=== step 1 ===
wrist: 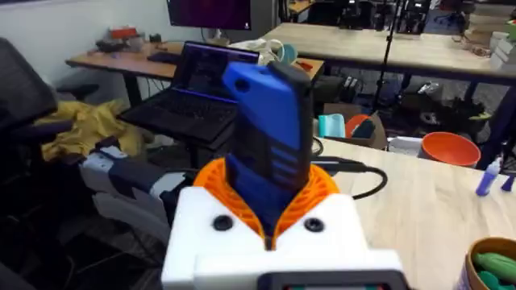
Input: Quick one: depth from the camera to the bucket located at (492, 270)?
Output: 0.461 m
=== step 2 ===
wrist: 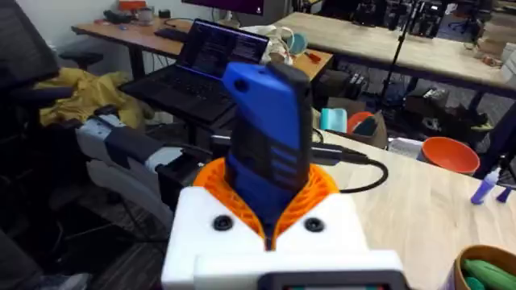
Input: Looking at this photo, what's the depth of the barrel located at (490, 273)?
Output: 0.458 m
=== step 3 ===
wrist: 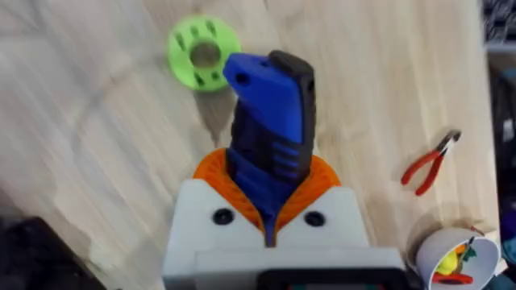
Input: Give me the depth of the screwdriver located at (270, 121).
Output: 0.158 m
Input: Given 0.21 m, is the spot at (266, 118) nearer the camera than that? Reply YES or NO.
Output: YES
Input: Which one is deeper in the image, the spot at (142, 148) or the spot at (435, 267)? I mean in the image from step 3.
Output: the spot at (435, 267)
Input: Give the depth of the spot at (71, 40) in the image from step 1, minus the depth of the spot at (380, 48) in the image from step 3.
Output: 1.358 m
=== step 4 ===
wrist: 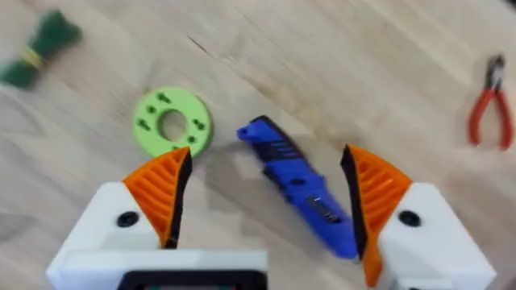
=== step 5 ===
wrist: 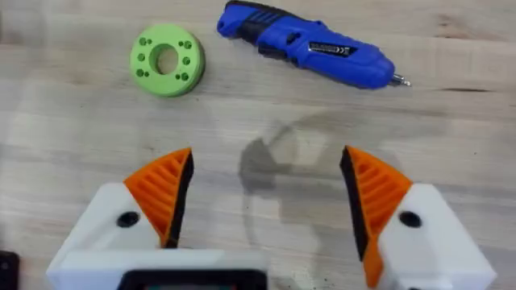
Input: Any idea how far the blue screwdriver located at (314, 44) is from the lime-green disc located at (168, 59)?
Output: 0.185 m
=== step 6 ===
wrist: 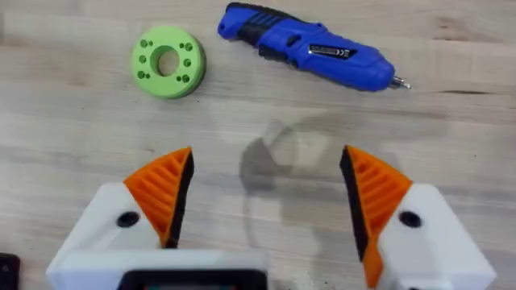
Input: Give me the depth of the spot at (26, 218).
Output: 0.410 m
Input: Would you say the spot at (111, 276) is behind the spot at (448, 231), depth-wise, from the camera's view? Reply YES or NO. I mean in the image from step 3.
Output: NO
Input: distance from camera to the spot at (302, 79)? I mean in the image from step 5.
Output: 0.361 m
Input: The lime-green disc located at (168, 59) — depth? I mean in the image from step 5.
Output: 0.377 m
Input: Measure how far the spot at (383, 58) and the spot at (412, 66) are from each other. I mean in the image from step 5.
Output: 0.060 m
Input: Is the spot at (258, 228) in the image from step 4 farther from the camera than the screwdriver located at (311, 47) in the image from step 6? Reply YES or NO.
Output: YES
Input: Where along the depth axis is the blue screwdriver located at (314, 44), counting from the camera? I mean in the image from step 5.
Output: 0.319 m
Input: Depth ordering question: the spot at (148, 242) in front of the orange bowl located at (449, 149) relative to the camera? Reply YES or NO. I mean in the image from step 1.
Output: NO
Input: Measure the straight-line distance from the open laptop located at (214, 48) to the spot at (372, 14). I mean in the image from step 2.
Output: 1.888 m
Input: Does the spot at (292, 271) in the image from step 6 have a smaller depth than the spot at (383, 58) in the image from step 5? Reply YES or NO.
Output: NO
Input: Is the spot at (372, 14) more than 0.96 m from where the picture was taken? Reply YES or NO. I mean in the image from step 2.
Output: YES
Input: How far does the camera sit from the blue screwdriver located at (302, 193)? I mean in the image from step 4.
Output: 0.344 m
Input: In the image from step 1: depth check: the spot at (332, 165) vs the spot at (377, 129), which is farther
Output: the spot at (377, 129)
